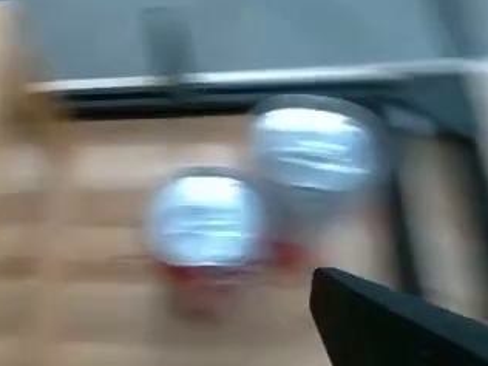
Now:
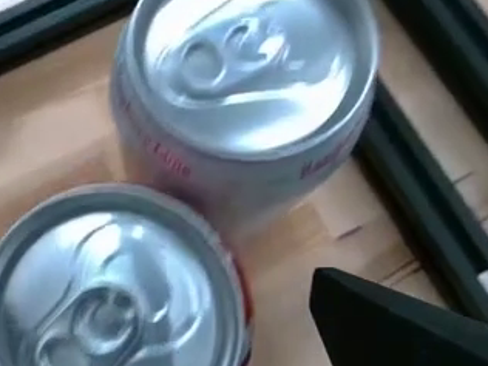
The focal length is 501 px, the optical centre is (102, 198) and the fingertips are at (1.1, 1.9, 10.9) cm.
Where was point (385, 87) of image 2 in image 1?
[419, 217]
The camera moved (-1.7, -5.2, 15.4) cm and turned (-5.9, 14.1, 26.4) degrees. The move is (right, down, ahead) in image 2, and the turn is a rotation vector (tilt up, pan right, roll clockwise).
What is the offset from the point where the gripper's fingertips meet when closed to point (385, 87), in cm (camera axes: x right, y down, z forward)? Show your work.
In image 1: (419, 217)
Lens distortion: small
With the camera's turn undone = (419, 217) rotated by (5.9, -14.1, -26.4) degrees = (241, 64)
Shift in x = 241 - 385 = -144 px
Pixels from centre = 241 - 102 = 139 px
Depth = (focal length * move right - pixels from centre * move ahead) / shift = (501 * (-1.7) - 139 * 15.4) / (-144) = (-851.7 - 2140.6) / (-144) = -2992.3 / (-144) = 20.8 cm
Right of the camera: about 11.9 cm
Down from the camera: about -4.7 cm
Offset = (right, down, depth) - fingertips = (11.9, -4.7, 20.8) - (1.1, 1.9, 10.9) = (10.8, -6.6, 9.9) cm
Between the fingers? no
